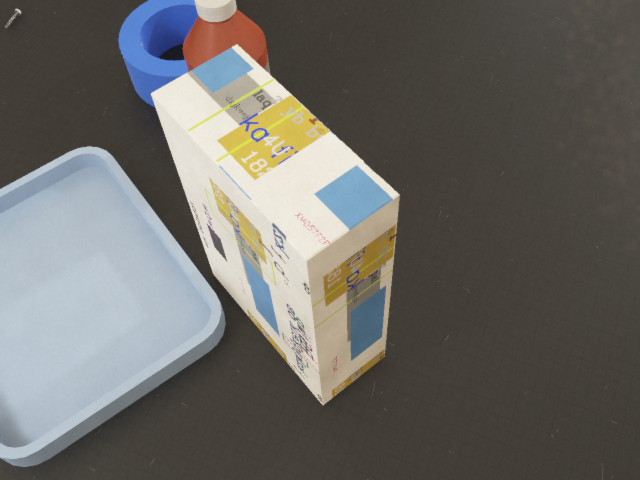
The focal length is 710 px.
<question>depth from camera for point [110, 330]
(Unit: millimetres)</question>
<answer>562 mm</answer>
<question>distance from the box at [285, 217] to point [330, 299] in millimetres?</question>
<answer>64 mm</answer>
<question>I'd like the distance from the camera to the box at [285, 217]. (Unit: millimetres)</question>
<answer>358 mm</answer>
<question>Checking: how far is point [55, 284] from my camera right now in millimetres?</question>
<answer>586 mm</answer>
